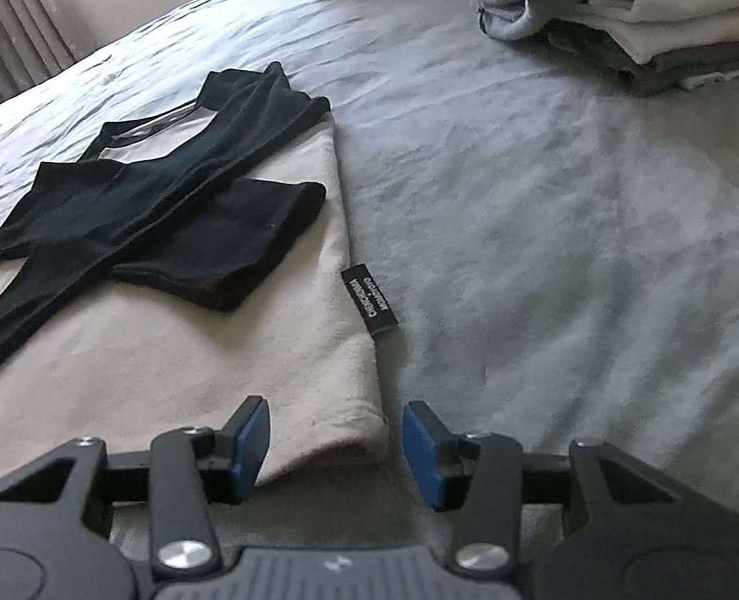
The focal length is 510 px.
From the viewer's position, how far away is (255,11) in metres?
0.812

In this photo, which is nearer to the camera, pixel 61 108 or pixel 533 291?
pixel 533 291

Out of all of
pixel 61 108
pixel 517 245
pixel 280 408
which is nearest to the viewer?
pixel 280 408

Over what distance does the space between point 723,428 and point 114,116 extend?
0.735 meters

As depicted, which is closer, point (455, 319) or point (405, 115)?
point (455, 319)

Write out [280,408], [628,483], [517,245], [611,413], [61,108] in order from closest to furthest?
[628,483]
[611,413]
[280,408]
[517,245]
[61,108]

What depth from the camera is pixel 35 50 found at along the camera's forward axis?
2.016 metres

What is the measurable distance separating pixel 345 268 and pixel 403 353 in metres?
0.055

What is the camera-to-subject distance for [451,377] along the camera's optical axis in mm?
175

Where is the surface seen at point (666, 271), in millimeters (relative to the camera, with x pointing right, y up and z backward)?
(116, 10, -172)

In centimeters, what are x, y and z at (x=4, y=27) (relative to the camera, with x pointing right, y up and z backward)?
(-190.3, 144.3, -186.0)

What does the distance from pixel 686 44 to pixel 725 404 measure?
0.742 ft

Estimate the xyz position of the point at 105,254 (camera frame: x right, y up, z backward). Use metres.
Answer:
(-0.172, 0.029, -0.298)

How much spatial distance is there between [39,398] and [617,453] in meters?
0.274

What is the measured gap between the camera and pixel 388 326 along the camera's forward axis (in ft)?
0.645

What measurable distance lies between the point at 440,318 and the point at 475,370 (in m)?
0.030

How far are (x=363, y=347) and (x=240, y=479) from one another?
0.336 ft

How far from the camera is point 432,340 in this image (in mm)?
189

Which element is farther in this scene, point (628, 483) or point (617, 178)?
point (617, 178)

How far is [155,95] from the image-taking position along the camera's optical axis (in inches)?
23.50

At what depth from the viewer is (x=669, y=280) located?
0.169 m

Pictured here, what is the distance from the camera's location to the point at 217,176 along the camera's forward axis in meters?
0.319

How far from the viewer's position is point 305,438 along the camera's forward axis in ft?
0.528
